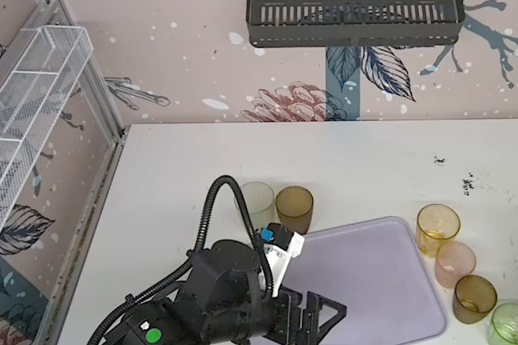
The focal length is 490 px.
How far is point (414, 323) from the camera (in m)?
0.896
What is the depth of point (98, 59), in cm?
111.4
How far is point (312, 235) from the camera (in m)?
1.019
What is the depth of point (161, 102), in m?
1.212
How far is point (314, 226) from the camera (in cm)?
102.7
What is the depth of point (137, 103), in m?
1.208
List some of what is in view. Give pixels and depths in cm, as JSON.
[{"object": "brown textured short glass", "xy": [474, 296], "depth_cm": 89.4}]
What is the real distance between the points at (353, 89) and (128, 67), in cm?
53.2
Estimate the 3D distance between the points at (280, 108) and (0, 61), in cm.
59.8
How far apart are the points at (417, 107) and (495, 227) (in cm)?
41.2
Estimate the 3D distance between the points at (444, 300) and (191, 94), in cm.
75.9
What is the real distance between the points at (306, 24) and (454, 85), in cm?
39.5
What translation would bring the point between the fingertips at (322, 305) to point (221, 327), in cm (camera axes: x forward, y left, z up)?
-13.9, 11.7, 1.3
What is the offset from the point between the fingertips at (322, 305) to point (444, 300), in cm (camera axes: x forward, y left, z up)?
23.2, -23.3, -5.7
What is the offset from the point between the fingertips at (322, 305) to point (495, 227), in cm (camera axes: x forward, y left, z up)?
24.4, -33.4, 8.1
